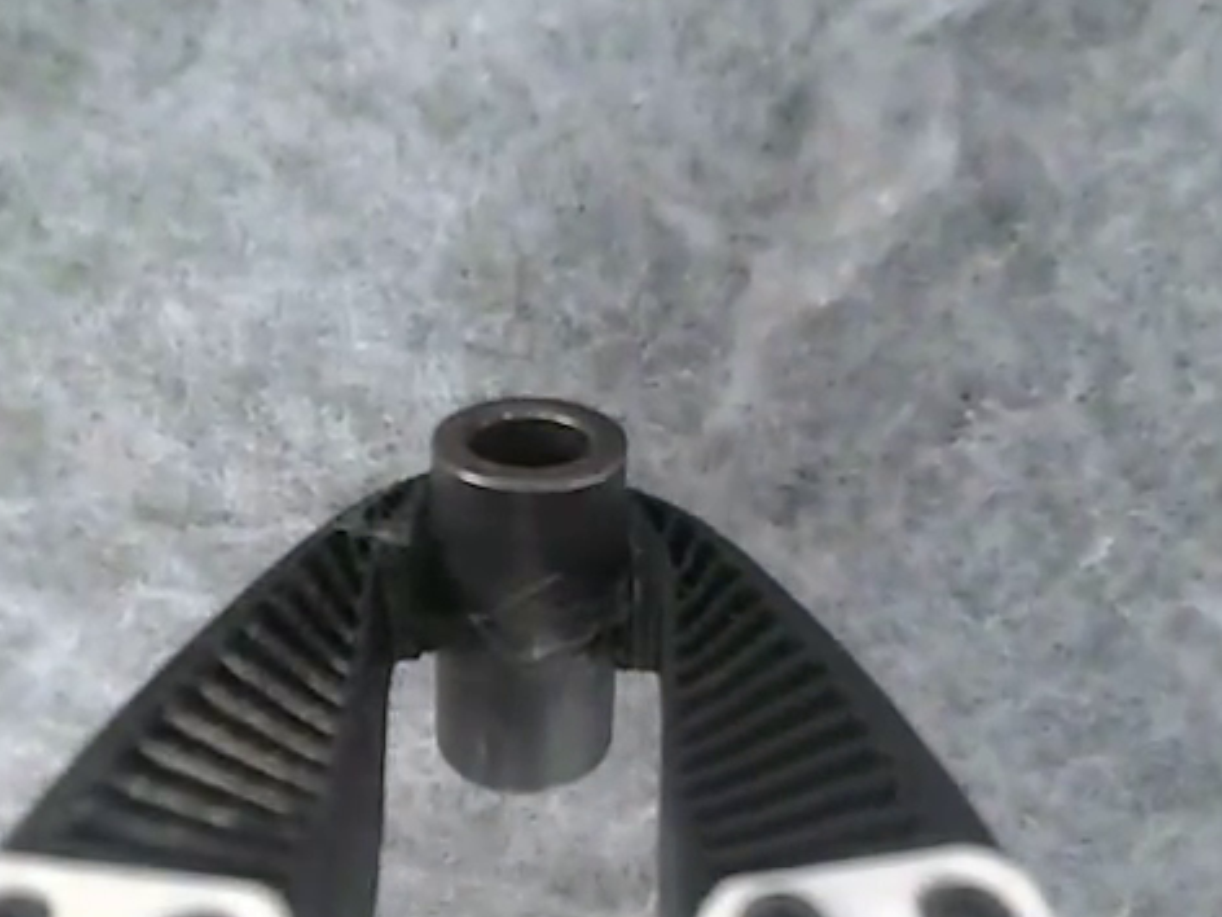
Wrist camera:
width across the dark sleeve at column 526, row 576:
2.1 cm.
est. length of the dark sleeve at column 526, row 576:
3.9 cm.
